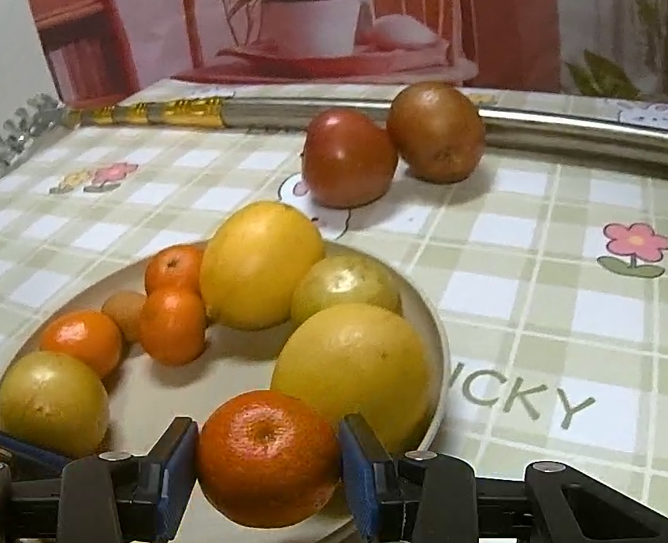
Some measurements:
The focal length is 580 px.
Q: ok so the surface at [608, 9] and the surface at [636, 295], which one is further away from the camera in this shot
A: surface at [608, 9]
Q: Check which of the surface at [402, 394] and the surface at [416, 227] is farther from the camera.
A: surface at [416, 227]
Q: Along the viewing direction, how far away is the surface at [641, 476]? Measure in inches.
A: 7.3
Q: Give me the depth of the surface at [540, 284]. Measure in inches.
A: 11.3
